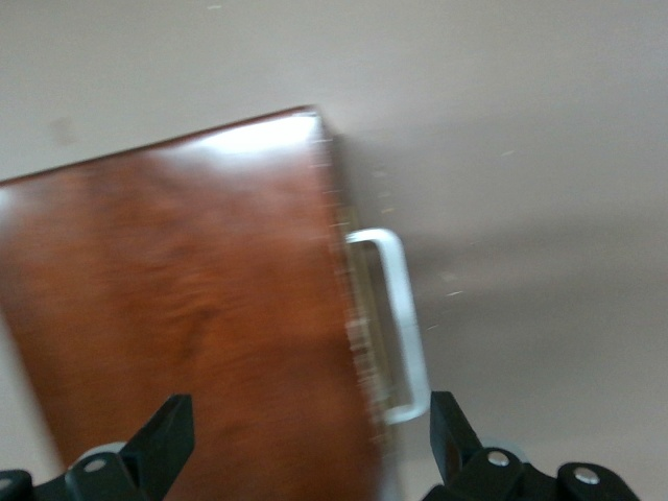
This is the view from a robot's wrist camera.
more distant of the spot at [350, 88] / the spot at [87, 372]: the spot at [350, 88]
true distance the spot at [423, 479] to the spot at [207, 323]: 40.8 centimeters
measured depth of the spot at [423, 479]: 52.9 centimeters
